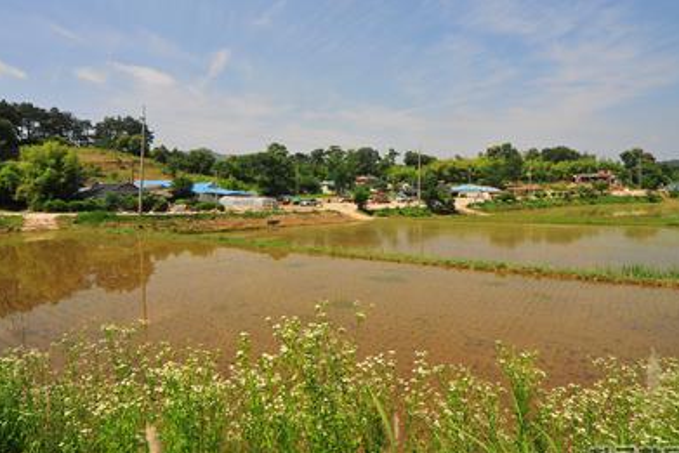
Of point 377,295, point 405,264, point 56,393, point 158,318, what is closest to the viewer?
point 56,393

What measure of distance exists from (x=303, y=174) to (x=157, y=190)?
2781 centimetres

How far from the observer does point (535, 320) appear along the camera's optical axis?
38.9 feet

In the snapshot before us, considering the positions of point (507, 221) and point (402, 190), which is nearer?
point (507, 221)

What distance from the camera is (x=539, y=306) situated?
13.2 meters

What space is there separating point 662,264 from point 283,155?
50561 mm

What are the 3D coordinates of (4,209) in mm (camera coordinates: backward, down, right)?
(-38701, -1923, -33110)

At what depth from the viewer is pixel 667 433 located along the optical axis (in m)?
3.72

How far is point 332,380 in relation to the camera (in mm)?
3525

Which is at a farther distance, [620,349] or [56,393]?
[620,349]

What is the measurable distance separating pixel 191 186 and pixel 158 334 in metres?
44.4

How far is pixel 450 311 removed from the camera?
12634 mm

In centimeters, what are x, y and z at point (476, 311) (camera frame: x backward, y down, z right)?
(-1262, 243, 408)

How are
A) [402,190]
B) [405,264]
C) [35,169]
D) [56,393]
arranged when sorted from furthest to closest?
[402,190] → [35,169] → [405,264] → [56,393]

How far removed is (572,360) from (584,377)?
88 centimetres

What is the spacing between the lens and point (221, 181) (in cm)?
6188

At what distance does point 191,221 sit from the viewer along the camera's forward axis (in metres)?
34.7

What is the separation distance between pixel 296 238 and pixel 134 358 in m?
23.6

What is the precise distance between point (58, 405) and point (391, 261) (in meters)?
17.4

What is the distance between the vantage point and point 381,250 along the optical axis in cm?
2347

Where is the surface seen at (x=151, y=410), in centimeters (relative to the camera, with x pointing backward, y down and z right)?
(-427, 180, -189)

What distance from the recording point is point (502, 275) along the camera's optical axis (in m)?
17.7
